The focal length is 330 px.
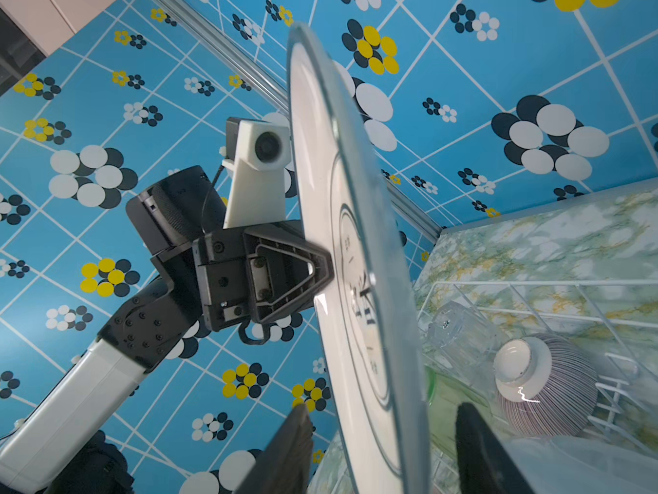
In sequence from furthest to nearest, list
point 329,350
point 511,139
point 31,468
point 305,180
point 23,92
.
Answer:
point 23,92 > point 511,139 > point 31,468 > point 329,350 > point 305,180

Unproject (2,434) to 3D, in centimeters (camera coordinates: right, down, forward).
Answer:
(-59.4, 32.2, 73.6)

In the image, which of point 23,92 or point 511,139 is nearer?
point 511,139

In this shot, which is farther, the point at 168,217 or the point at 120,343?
the point at 120,343

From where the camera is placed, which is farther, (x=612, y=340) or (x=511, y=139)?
(x=511, y=139)

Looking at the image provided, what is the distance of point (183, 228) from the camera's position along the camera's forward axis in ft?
1.027

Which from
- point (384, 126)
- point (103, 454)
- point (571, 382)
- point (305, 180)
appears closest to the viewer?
point (305, 180)

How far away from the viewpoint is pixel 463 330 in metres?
0.399

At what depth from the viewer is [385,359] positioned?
0.255 ft

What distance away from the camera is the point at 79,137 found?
782 mm

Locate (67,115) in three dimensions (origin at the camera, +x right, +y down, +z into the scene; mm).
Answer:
(-538, -262, 780)

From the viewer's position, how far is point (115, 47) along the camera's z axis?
0.803m

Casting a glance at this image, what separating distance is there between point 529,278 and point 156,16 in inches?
38.19

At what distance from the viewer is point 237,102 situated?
2.800 feet

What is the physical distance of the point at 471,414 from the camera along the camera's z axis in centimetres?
8.0

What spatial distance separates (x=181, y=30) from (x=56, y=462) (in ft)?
2.706

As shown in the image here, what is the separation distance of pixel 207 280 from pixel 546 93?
1.592ft

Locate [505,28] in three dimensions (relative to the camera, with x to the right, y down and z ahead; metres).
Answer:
(0.231, -0.269, 0.384)

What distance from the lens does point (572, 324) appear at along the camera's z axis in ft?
1.227

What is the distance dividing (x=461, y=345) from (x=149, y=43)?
35.74 inches

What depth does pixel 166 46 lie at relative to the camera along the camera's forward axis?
0.824 meters

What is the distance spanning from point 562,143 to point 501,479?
556mm

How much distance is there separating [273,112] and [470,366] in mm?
738
